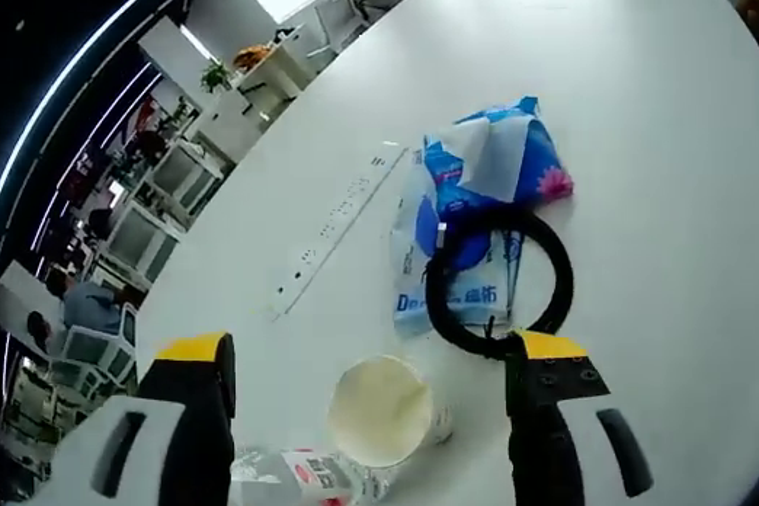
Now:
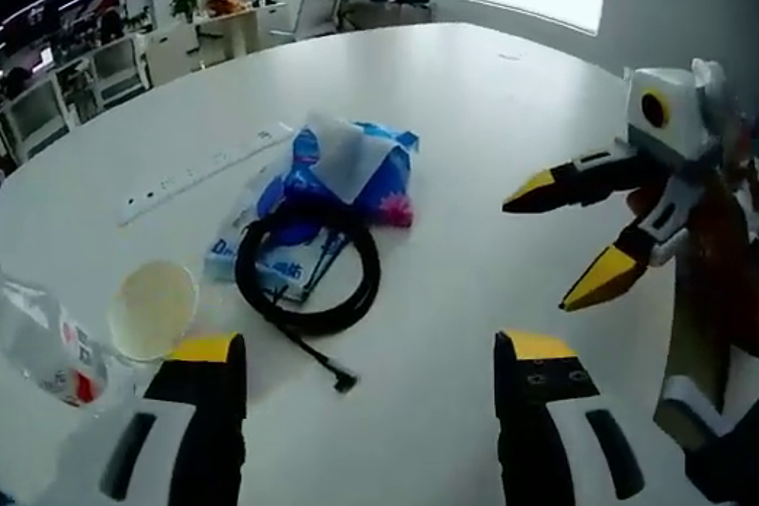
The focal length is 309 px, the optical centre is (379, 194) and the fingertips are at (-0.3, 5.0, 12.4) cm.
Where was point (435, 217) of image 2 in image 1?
[586, 166]
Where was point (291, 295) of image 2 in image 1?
[499, 320]
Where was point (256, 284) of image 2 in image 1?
[459, 325]
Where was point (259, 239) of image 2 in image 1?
[441, 278]
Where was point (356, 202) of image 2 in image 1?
[517, 196]
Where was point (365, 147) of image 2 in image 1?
[500, 136]
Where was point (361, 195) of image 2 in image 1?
[518, 187]
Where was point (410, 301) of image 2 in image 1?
[606, 272]
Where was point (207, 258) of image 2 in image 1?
[395, 319]
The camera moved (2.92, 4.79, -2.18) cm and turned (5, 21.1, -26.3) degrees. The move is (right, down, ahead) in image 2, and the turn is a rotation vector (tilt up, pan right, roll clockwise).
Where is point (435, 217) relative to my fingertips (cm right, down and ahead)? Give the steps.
Same point in image 1: (586, 166)
Lens distortion: too large to triangulate
Depth by eye ~ 33.4 cm
Right of the camera = (x - centre x) * depth / focal length = (435 - 379) * 33.4 / 309 = 6.1 cm
Down from the camera = (y - centre y) * depth / focal length = (217 - 194) * 33.4 / 309 = 2.5 cm
From the fingertips = (right, down, depth) - fingertips = (6.1, 2.5, 33.4) - (-0.3, 5.0, 12.4) = (6.4, -2.5, 21.0) cm
Between the fingers? no
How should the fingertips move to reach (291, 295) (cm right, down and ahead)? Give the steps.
Same point in image 1: (499, 320)
Lens distortion: too large to triangulate
Depth by eye ~ 23.7 cm
Right of the camera ~ -7.2 cm
Down from the camera ~ 8.3 cm
From the fingertips = (right, down, depth) - fingertips = (-7.2, 8.3, 23.7) - (-0.3, 5.0, 12.4) = (-6.9, 3.3, 11.3) cm
Between the fingers? no
